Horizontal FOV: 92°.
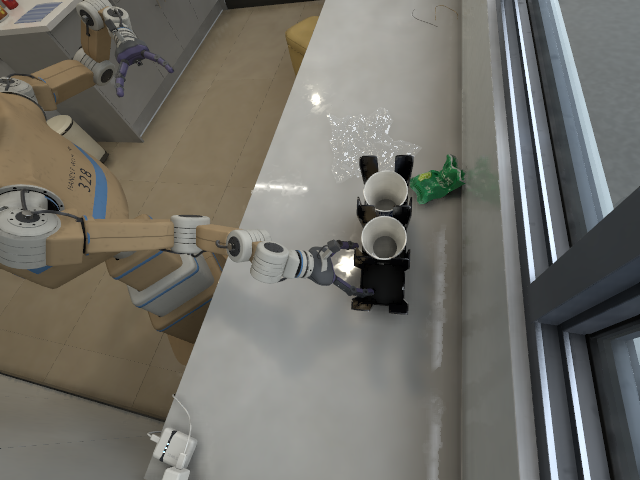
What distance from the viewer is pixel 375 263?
0.775 metres

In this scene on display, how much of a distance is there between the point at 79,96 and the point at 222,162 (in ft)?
3.738

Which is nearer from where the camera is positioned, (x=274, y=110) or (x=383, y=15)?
(x=383, y=15)

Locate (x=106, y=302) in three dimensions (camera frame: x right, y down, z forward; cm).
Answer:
(-130.0, 38.1, 188.9)

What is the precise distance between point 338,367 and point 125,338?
61.08 inches

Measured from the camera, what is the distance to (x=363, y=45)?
1.345m

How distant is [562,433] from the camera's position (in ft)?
1.128

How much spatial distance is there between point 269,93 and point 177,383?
7.395 ft

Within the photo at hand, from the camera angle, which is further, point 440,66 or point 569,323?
point 440,66

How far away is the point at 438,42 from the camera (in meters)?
1.263

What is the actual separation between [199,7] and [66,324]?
10.158 feet

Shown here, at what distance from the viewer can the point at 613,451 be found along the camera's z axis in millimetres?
315

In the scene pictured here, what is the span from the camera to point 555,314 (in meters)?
0.367

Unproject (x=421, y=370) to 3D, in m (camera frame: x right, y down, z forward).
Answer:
(0.227, 0.292, 0.695)

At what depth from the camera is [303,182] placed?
3.362ft

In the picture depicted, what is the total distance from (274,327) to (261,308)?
0.217 ft

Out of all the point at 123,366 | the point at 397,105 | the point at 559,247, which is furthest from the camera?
the point at 123,366

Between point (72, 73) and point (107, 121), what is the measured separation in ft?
5.922

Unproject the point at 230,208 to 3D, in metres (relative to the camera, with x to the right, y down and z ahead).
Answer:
(-0.600, -0.211, 2.082)

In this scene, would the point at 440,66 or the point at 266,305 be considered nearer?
the point at 266,305

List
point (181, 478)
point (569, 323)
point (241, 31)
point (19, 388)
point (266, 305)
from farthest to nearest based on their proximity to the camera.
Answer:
point (241, 31), point (19, 388), point (266, 305), point (181, 478), point (569, 323)

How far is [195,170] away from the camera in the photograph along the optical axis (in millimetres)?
2325

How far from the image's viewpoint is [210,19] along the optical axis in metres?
3.367
